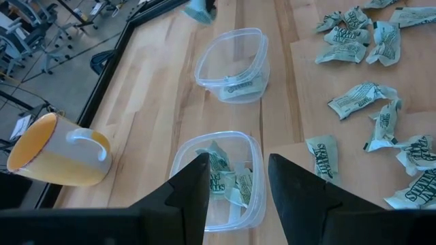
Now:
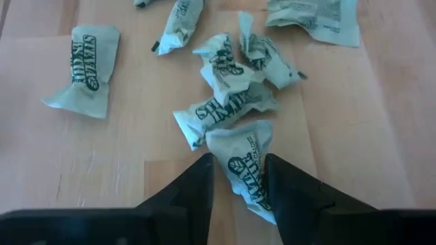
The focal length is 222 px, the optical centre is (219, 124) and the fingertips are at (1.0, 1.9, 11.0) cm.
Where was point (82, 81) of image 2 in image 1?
[325, 173]
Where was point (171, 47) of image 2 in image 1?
[380, 147]
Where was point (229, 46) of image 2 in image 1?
[425, 142]
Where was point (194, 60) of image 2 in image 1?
[394, 151]
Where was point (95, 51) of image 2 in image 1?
[326, 153]
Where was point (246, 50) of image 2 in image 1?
out of view
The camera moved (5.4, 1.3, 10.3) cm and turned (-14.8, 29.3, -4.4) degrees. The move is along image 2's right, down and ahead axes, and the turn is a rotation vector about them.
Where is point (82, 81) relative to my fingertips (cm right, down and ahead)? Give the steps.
Same point in image 1: (325, 173)
Lens distortion: small
Corrected for the turn = (325, 173) rotated by (14.8, -29.3, 4.4) degrees = (202, 115)
Shift in x = 202 − 82 = 120 px
Pixels from centre = 202 − 219 = -17 px
Depth = (focal length × move right − pixels from centre × move ahead) ÷ shift = (222 × 5.4 − (-17) × 10.3) ÷ 120 = (1198.8 − (-175.1)) ÷ 120 = 1373.9 ÷ 120 = 11.4 cm
Right of the camera = (x − centre x) × depth ÷ focal length = (82 − 219) × 11.4 ÷ 222 = -7.0 cm
Down from the camera = (y − centre y) × depth ÷ focal length = (81 − 124) × 11.4 ÷ 222 = -2.2 cm
From the fingertips = (right, down, depth) − fingertips = (-7.0, -2.2, 11.4) − (1.0, 1.9, 11.0) = (-8.0, -4.1, 0.4) cm
Would the fingertips close on that exact spot? no
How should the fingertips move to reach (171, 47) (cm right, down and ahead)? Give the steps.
Same point in image 1: (380, 147)
Lens distortion: small
Corrected for the turn = (380, 147) rotated by (14.8, -29.3, 4.4) degrees = (245, 95)
Shift in x = 245 − 171 = 74 px
Pixels from centre = 245 − 219 = 26 px
Depth = (focal length × move right − pixels from centre × move ahead) ÷ shift = (222 × 5.4 − 26 × 10.3) ÷ 74 = (1198.8 − 267.8) ÷ 74 = 931 ÷ 74 = 12.6 cm
Right of the camera = (x − centre x) × depth ÷ focal length = (171 − 219) × 12.6 ÷ 222 = -2.7 cm
Down from the camera = (y − centre y) × depth ÷ focal length = (47 − 124) × 12.6 ÷ 222 = -4.4 cm
From the fingertips = (right, down, depth) − fingertips = (-2.7, -4.4, 12.6) − (1.0, 1.9, 11.0) = (-3.7, -6.3, 1.6) cm
Would the fingertips close on that exact spot? no
